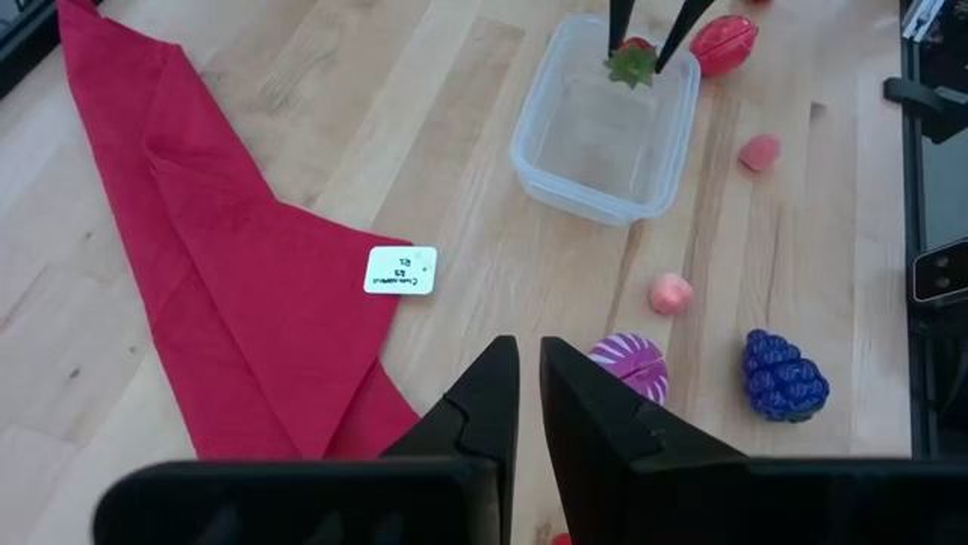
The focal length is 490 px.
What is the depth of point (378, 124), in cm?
39.6
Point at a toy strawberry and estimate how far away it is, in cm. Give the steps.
Location: (632, 59)
Edge pixels: (624, 82), (642, 39)
Size in pixels = √((642 − 624)² + (82 − 39)²) = 47 px
Physical size ≈ 3.2 cm
Distance = focal length × physical size ÷ size in pixels = 490 × 3.2 ÷ 47 = 33.4 cm
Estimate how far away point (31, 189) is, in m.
0.340
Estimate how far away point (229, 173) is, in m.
0.352
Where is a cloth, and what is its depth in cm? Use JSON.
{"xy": [269, 326], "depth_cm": 31.7}
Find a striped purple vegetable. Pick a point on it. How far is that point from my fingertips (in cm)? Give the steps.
Where the fingertips would meet: pixel (533, 362), depth ≈ 11.0 cm
Striped purple vegetable: pixel (623, 353), depth ≈ 30.4 cm
Ahead = object depth − fingertip depth = 30.4 − 11.0 = 19.4 cm
Right of the fingertips ≈ 7.4 cm
Down from the fingertips ≈ 2.8 cm
Total distance = √(ahead² + right² + down²) = √(19.4² + 7.4² + 2.8²) = 21.0 cm
